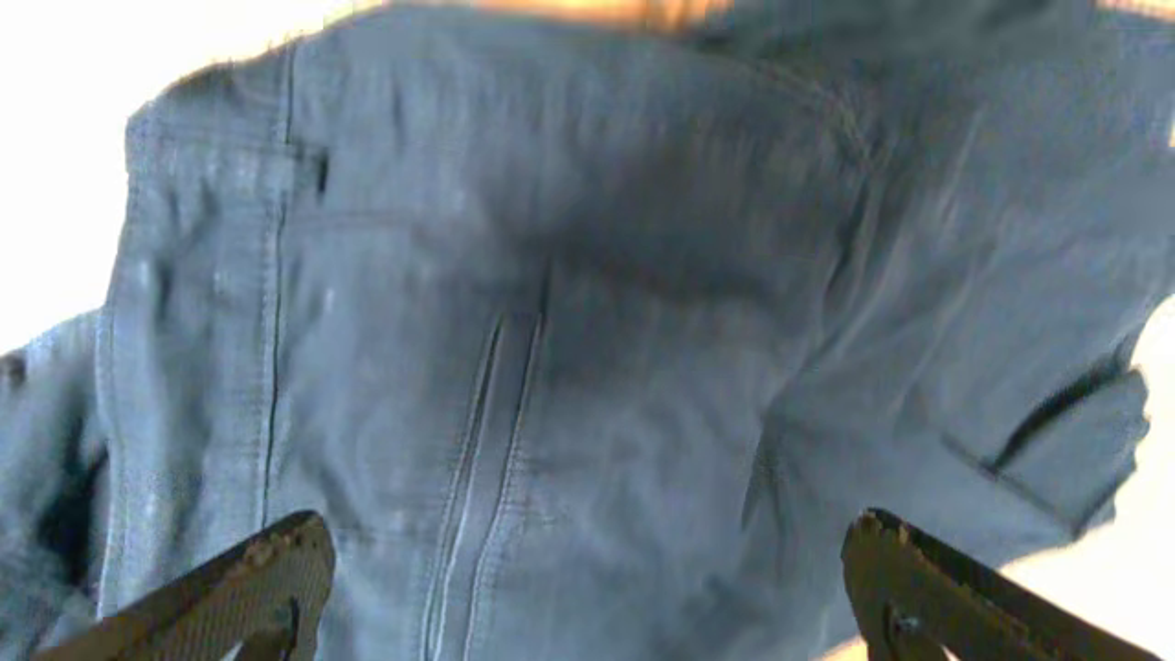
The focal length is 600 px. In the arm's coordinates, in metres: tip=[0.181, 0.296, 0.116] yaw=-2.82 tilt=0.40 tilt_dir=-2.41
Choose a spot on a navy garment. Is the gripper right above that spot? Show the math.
Navy garment: pixel (680, 320)
Where the gripper would land: (467, 343)
Offset right in the image ≈ 0.079 m
Offset up in the image ≈ -0.001 m
Image right, in the arm's axes = (cos(yaw), sin(yaw)) = (cos(-2.82), sin(-2.82)) = (-0.949, -0.316)
Image up, in the arm's axes = (-sin(yaw), cos(yaw)) = (0.316, -0.949)
Move = offset right × image right + offset up × image up = 0.079 × (-0.949, -0.316) + (-0.001) × (0.316, -0.949) = (-0.075, -0.024) m
Target = tip + move = (0.181, 0.296) + (-0.075, -0.024) = (0.106, 0.272) m
Distance to move = √((-0.075)² + (-0.024)²) = 0.079 m
Lined up (within 0.02 m)? 0.079 ≥ 0.02, so no
